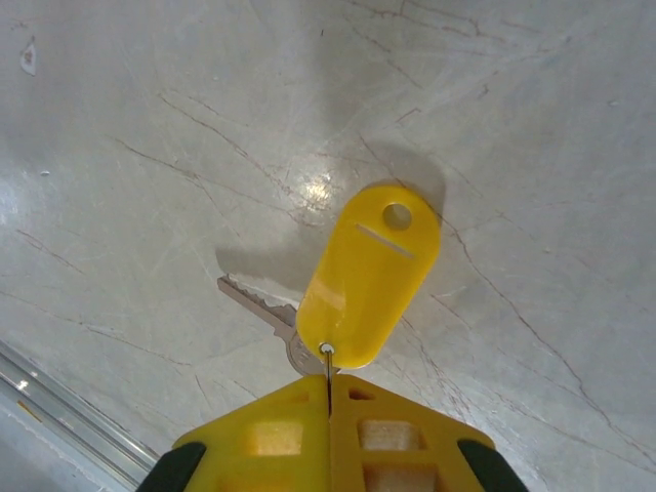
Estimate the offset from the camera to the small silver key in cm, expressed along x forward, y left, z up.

(11.4, 1.2, -2.0)

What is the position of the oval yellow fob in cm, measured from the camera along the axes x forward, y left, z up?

(8.5, -1.2, -0.2)

